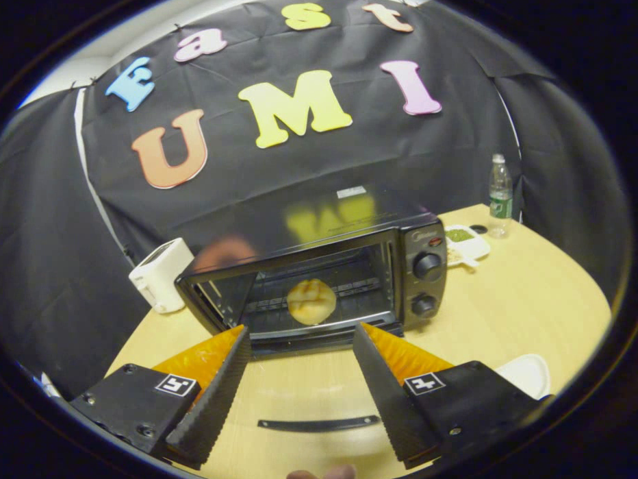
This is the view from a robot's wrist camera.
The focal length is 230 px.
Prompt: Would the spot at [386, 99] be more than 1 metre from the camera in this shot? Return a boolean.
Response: false

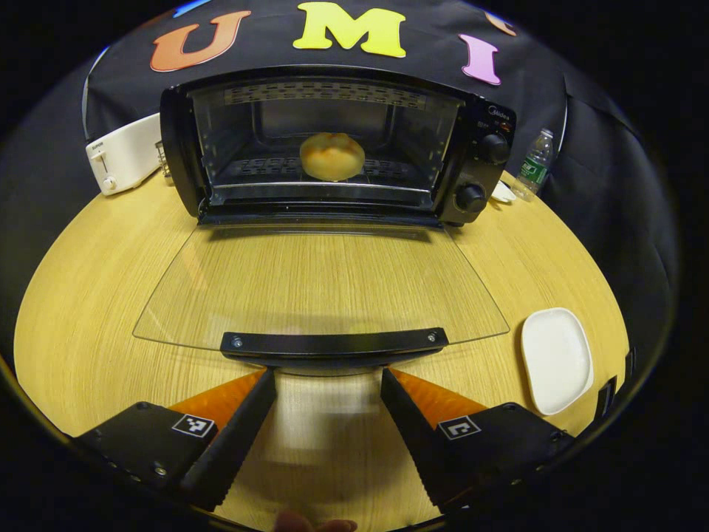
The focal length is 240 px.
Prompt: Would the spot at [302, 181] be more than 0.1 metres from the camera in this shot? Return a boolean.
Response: true

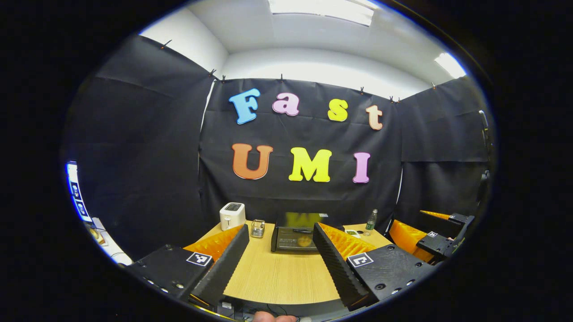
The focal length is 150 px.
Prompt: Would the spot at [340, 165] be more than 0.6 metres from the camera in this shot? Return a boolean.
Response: true

